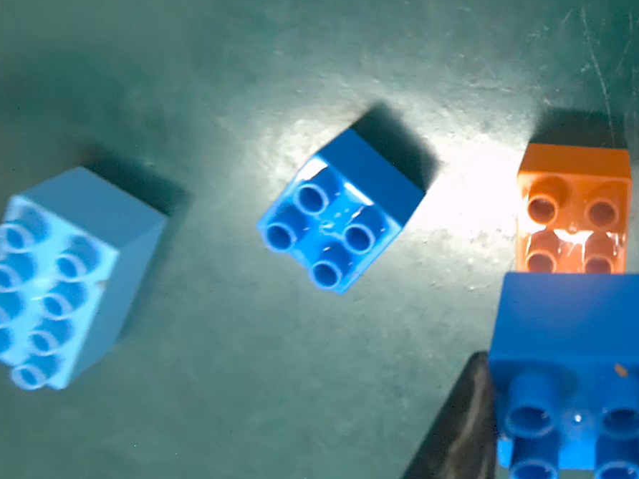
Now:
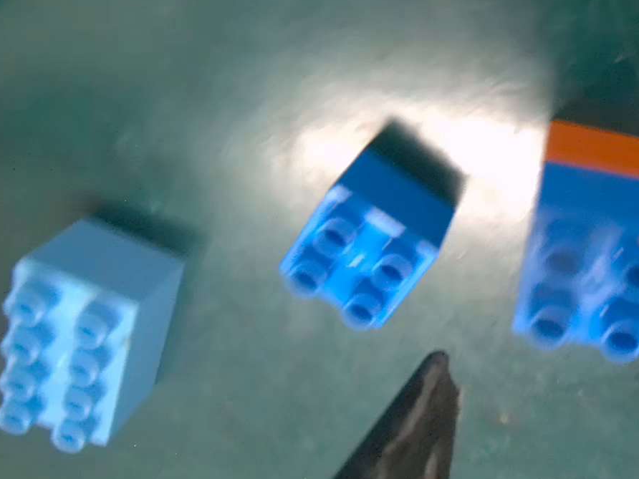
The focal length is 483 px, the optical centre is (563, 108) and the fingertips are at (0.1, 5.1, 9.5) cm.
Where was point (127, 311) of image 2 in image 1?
[107, 256]
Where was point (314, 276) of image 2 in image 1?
[289, 231]
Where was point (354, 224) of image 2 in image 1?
[330, 188]
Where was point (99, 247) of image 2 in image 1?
[91, 192]
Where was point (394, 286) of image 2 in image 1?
[361, 250]
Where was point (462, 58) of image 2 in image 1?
[447, 54]
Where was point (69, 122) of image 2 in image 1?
[84, 76]
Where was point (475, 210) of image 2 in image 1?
[444, 194]
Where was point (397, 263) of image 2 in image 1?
[366, 229]
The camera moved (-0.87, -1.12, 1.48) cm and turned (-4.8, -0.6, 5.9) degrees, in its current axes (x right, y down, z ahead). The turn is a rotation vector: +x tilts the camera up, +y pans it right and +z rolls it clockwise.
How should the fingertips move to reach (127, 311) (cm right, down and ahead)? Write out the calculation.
Match in image 1: (107, 256)
Lens distortion: small
With the camera's turn undone = (107, 256) rotated by (4.8, 0.6, -5.9) degrees = (143, 255)
Shift in y = 255 - 311 = -56 px
Pixels from centre = 255 - 108 = 147 px
Depth = (focal length * move down - pixels from centre * move ahead) / shift = (483 * (-1.12) - 147 * 1.48) / (-56) = (-540.96 - 217.56) / (-56) = -758.52 / (-56) = 13.5 cm
Right of the camera ~ -12.3 cm
Down from the camera ~ 5.4 cm
Offset = (right, down, depth) - fingertips = (-12.3, 5.4, 13.5) - (0.1, 5.1, 9.5) = (-12.4, 0.3, 4.0) cm
Is that point where the fingertips would close? no
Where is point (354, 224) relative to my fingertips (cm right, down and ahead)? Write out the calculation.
Match in image 1: (330, 188)
Lens distortion: small
With the camera's turn undone = (330, 188) rotated by (4.8, 0.6, -5.9) degrees = (346, 169)
Shift in y = 169 - 224 = -55 px
Pixels from centre = 169 - 108 = 61 px
Depth = (focal length * move down - pixels from centre * move ahead) / shift = (483 * (-1.12) - 61 * 1.48) / (-55) = (-540.96 - 90.28) / (-55) = -631.24 / (-55) = 11.5 cm
Right of the camera ~ -5.0 cm
Down from the camera ~ 2.6 cm
Offset = (right, down, depth) - fingertips = (-5.0, 2.6, 11.5) - (0.1, 5.1, 9.5) = (-5.1, -2.5, 2.0) cm
Is that point where the fingertips would close? no
